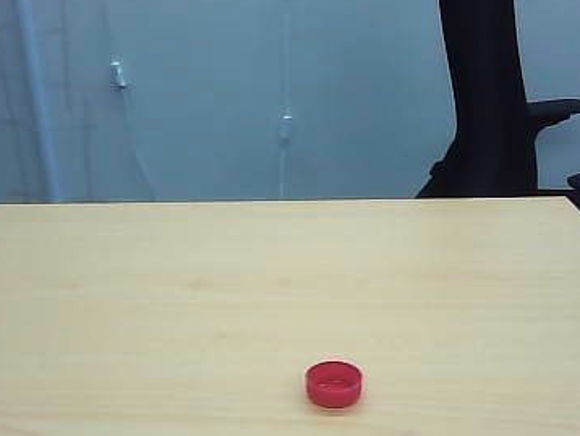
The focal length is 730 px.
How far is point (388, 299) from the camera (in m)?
0.54
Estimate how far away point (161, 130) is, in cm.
190.1
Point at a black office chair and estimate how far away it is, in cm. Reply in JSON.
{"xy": [503, 65], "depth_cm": 122.5}
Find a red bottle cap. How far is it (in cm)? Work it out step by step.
Position in the image: (334, 384)
Opposite edges: (305, 385), (363, 385)
Size in pixels = 363 - 305 = 58 px
Real size: about 3.3 cm
Depth = focal length * real size / size in pixels = 730 * 3.3 / 58 = 41.5 cm
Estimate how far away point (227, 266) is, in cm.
59.1
